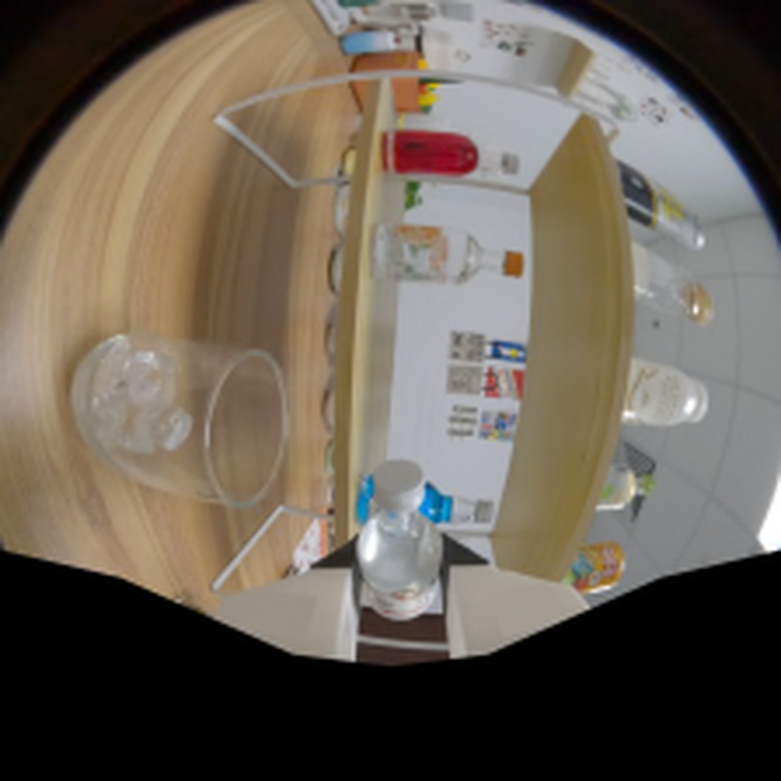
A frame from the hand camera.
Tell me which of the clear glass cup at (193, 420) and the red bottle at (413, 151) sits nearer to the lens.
the clear glass cup
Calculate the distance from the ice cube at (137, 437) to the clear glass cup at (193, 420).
3 centimeters
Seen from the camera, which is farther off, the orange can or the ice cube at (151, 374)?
the orange can
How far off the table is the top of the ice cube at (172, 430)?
13 centimeters
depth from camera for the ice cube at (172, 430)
8 centimeters
